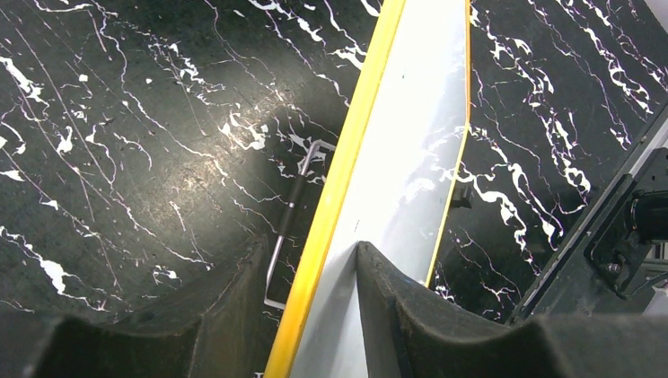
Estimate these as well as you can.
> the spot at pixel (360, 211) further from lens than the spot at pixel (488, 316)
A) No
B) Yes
A
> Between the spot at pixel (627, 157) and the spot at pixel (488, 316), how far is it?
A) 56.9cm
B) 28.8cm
B
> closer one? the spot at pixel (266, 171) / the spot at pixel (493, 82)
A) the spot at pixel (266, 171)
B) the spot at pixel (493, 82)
A
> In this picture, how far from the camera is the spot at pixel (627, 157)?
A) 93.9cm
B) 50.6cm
B
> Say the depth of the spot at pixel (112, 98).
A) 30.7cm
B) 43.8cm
A
